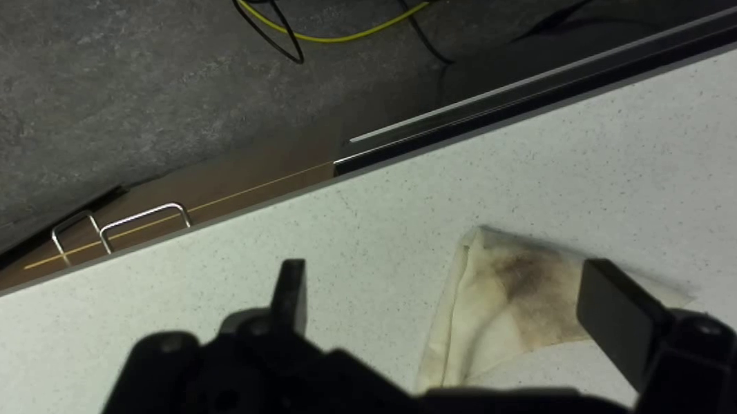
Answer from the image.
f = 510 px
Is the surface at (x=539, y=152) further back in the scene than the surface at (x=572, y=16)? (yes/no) no
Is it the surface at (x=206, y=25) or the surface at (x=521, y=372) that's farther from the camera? the surface at (x=206, y=25)
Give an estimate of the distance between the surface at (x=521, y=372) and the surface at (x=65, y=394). 1.5 ft
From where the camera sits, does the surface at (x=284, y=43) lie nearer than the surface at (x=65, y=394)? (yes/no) no
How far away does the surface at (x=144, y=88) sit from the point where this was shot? 4.4 ft
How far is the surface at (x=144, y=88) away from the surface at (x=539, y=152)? 3.9 ft
